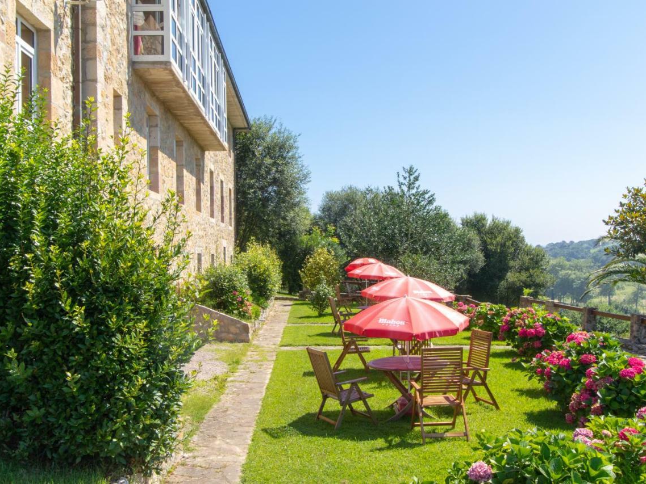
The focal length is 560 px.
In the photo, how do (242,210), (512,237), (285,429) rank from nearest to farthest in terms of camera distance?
(285,429), (242,210), (512,237)

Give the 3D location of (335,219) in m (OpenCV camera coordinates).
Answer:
(1.04, -1.89, 46.53)

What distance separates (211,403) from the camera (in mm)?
7849

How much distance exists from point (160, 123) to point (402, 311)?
8.26m

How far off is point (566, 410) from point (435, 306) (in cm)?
212

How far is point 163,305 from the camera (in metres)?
4.83

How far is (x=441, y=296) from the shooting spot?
968 centimetres

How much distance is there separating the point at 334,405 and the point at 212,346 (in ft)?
17.4

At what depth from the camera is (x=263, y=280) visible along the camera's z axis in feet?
68.3

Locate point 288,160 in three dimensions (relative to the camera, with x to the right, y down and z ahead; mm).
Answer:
(-1890, -4429, 30543)

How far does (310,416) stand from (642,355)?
350 inches

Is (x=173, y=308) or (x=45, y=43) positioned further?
(x=45, y=43)

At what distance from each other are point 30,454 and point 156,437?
97 cm

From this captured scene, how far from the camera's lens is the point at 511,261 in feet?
144

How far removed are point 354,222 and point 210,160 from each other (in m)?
11.4

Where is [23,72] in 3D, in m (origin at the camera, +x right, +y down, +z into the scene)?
(-3.03, -1.71, 5.68)

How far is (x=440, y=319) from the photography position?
6855mm

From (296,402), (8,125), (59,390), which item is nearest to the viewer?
(59,390)

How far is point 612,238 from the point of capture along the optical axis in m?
13.8

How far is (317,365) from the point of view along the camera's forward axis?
22.8 ft

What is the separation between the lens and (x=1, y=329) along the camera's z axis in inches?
165

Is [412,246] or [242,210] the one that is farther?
[242,210]
